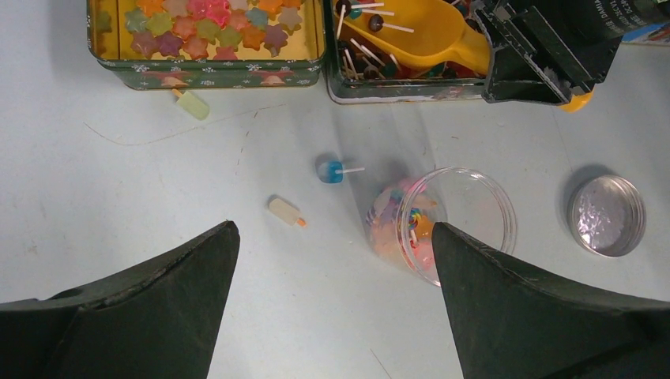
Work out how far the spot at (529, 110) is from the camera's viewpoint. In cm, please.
35.5

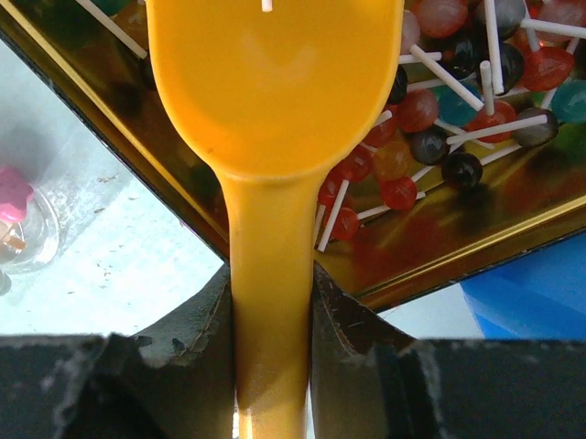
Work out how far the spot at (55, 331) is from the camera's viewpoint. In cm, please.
22.8

